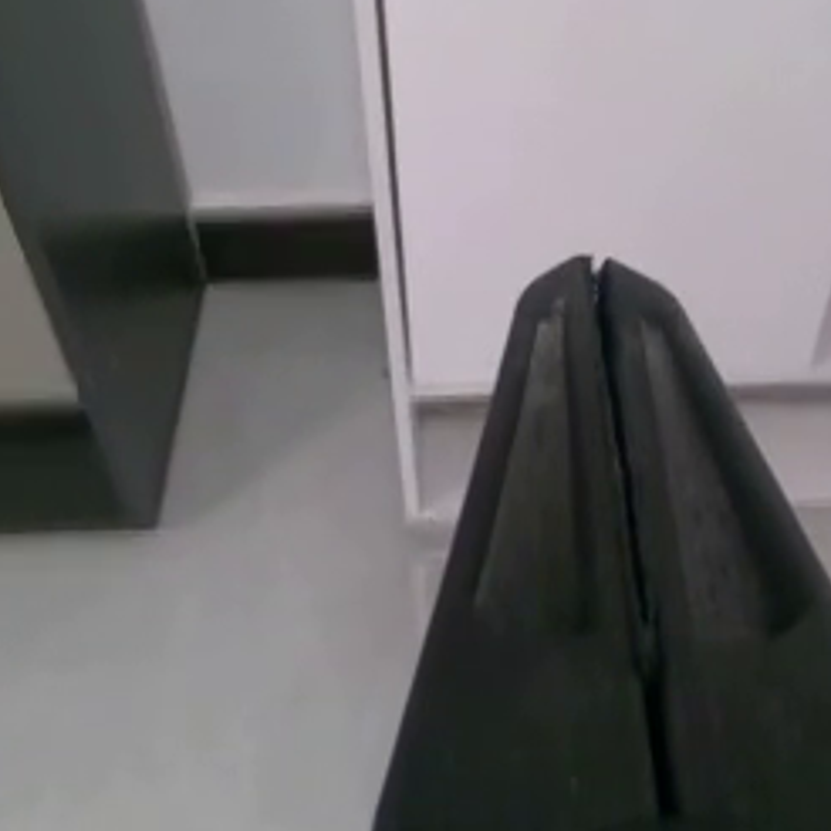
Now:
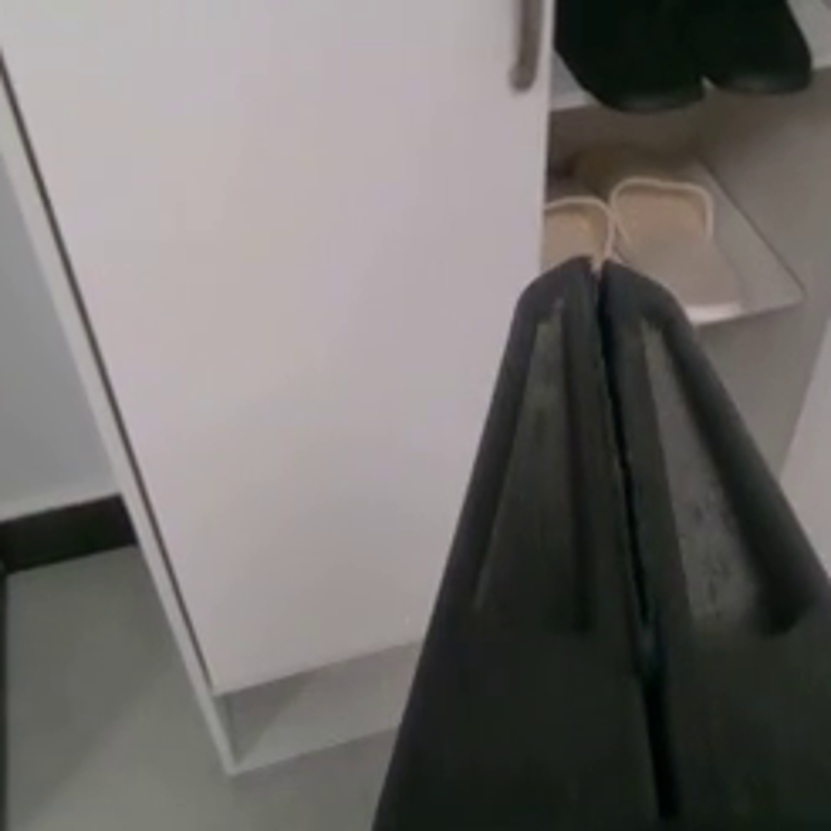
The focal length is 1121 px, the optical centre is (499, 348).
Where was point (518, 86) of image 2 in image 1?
out of view
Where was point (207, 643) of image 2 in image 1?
[421, 307]
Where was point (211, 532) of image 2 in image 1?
[457, 121]
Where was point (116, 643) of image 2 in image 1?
[310, 372]
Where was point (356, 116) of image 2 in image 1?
out of view
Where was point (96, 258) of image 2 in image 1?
out of view
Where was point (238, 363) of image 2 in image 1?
out of view
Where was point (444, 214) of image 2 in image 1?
out of view
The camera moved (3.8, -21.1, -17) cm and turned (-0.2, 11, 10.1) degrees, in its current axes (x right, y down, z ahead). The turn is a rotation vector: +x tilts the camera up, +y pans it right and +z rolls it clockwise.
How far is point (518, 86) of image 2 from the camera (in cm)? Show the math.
Same point in image 1: out of view, so can't triangulate
Depth by eye ~ 53.5 cm
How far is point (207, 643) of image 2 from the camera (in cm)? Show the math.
Same point in image 1: (421, 307)
Lens distortion: small
Without the rotation = (421, 307) rotated by (0.2, -11, -10.1) degrees = (194, 336)
Disparity in y = 336 - 643 = -307 px
Pixels from centre = 336 - 348 = -12 px
Depth = (focal length * move down - pixels from centre * move ahead) / disparity = (1121 * (-21.1) - (-12) * (-17)) / (-307) = (-23653.1 - 204) / (-307) = -23857.1 / (-307) = 77.7 cm
